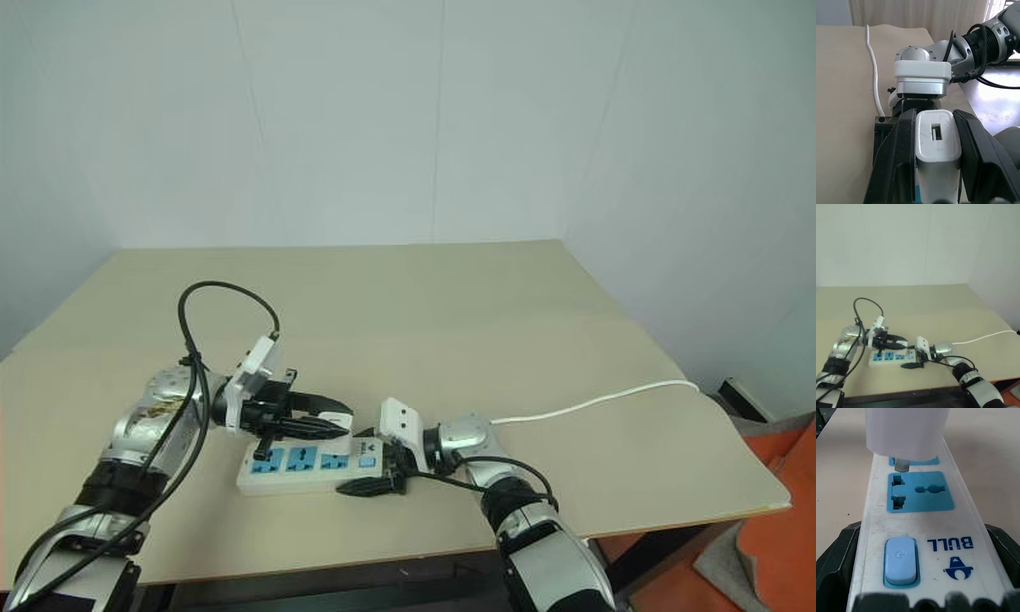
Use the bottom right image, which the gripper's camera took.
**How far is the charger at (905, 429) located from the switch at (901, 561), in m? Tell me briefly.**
Roughly 0.047 m.

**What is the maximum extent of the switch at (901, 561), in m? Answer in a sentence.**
It comes to about 0.018 m.

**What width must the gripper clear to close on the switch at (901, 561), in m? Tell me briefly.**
Something like 0.012 m.

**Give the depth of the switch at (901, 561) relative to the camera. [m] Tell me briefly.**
0.063 m.

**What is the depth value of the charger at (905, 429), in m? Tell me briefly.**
Approximately 0.057 m.

